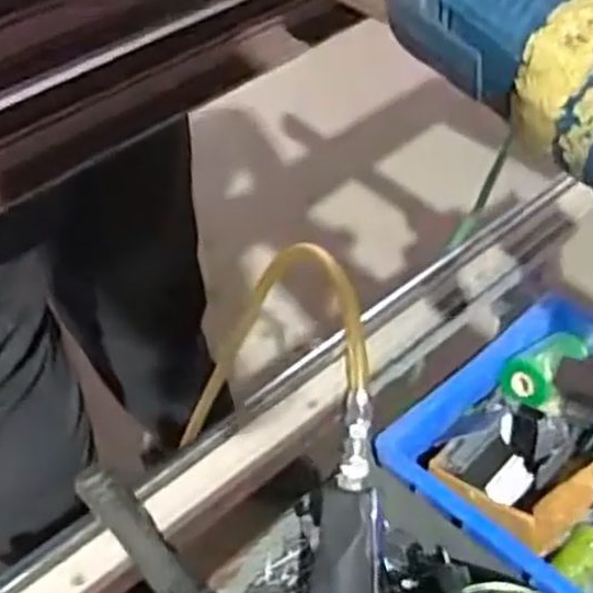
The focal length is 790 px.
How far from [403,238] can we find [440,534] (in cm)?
111.0

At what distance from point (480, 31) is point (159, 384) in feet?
2.640

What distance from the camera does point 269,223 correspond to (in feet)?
5.804

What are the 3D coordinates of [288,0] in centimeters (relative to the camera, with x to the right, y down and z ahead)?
(-0.2, -20.7, 60.5)

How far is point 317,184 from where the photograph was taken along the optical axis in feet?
6.165

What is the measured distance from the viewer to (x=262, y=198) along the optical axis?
5.977ft

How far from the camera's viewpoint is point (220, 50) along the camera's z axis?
59.0 centimetres

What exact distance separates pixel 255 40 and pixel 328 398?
0.854 feet

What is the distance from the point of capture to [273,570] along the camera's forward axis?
2.191ft

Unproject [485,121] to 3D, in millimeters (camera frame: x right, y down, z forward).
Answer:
(443, -398, 1869)

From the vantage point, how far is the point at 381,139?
197.7 cm

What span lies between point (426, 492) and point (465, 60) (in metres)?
0.397

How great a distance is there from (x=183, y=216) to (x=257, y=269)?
2.766 ft

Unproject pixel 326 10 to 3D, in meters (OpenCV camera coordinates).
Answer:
(0.025, -0.201, 0.605)

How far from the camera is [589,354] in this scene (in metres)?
0.759

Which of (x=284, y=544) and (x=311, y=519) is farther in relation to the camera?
(x=284, y=544)

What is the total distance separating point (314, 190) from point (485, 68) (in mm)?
1535

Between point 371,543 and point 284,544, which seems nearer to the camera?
point 371,543

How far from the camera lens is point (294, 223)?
1.793 m

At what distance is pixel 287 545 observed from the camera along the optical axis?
2.232ft
